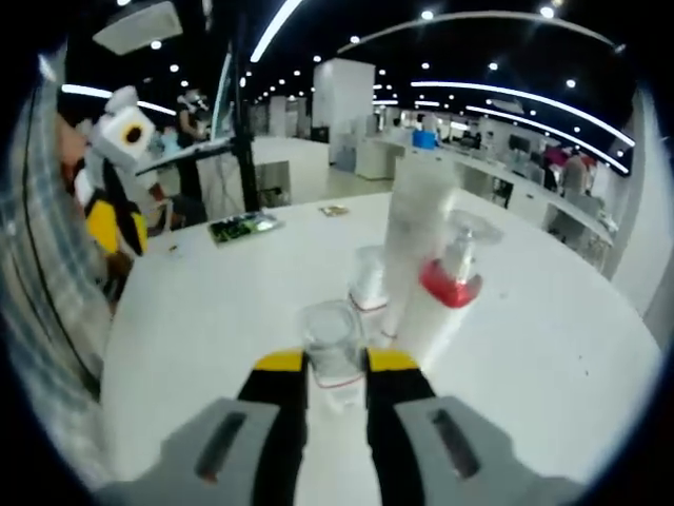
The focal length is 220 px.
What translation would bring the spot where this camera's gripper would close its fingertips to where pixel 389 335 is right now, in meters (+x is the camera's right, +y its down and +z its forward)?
(0.039, 0.026, 0.067)

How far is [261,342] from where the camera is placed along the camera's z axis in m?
0.22

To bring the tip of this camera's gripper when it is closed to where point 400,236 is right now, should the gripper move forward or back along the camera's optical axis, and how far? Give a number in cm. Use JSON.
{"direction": "forward", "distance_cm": 2.8}

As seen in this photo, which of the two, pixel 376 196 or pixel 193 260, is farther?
pixel 376 196

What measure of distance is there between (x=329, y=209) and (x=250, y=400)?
51.2 cm

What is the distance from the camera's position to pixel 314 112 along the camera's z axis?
413.5 cm

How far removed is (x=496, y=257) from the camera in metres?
0.38

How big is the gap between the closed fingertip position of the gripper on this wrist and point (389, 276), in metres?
0.05

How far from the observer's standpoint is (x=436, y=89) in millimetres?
3988

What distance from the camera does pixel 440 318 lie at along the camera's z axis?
0.12 meters

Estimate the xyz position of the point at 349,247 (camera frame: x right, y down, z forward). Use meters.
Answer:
(0.023, -0.005, 0.395)

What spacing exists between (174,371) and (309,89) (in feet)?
18.59

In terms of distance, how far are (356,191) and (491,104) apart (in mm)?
4492

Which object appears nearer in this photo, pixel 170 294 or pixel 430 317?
pixel 430 317

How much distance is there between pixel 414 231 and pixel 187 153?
0.55m

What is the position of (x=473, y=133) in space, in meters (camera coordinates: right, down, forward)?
(3.429, -2.923, 4.158)

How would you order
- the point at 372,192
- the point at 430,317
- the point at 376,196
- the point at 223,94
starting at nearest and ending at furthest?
1. the point at 430,317
2. the point at 223,94
3. the point at 376,196
4. the point at 372,192

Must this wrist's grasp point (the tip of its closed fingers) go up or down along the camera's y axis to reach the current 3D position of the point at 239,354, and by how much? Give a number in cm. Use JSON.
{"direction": "down", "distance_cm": 5.7}

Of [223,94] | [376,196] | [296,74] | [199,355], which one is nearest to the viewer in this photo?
[199,355]

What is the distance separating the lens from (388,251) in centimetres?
16.6

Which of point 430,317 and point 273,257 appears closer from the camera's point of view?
point 430,317

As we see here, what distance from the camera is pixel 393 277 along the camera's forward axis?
159 mm

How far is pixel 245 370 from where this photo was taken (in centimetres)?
18.6

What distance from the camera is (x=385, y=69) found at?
3752 mm

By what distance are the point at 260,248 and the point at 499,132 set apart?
19.278 ft

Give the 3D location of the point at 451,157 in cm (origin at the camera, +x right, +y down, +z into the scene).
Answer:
(139.5, -112.4, 224.7)

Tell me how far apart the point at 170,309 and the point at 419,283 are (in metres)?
0.31
